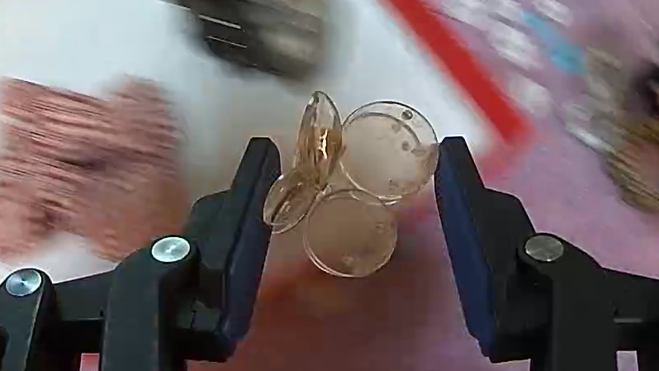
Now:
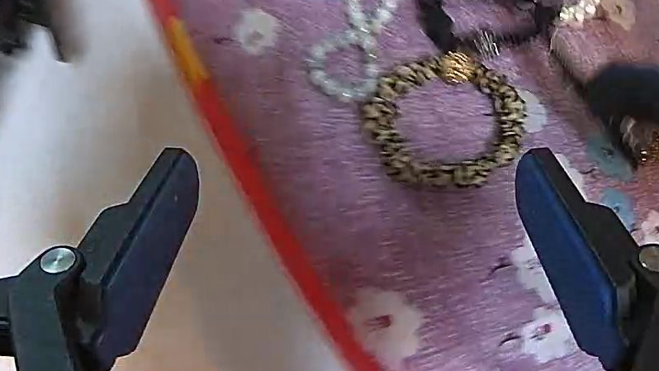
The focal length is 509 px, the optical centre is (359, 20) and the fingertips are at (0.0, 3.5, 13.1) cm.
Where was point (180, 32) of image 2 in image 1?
[482, 87]
